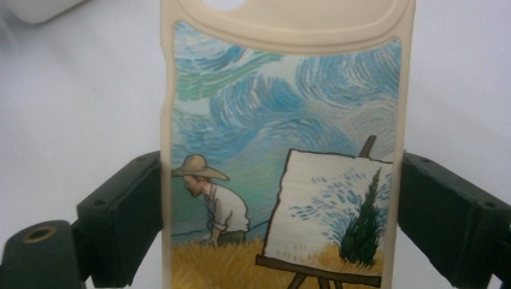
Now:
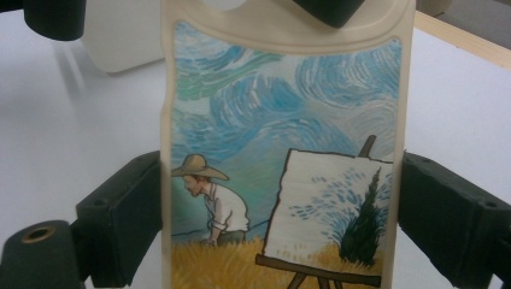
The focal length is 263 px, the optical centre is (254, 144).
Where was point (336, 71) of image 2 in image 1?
moved
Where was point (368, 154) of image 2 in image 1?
moved
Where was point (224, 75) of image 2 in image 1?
moved
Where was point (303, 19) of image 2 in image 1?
moved
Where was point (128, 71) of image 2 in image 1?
[54, 19]
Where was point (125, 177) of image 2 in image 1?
on the gripper
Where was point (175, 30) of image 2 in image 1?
moved
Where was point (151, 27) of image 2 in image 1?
out of view
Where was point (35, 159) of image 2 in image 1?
out of view
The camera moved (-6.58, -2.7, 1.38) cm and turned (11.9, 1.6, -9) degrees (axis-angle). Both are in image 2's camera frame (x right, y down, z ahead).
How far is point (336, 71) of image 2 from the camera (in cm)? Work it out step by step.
Match in image 1: it moved, so can't triangulate
Depth ≈ 7.5 cm
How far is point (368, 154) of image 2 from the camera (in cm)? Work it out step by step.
Match in image 1: it moved, so can't triangulate
Depth ≈ 7.6 cm
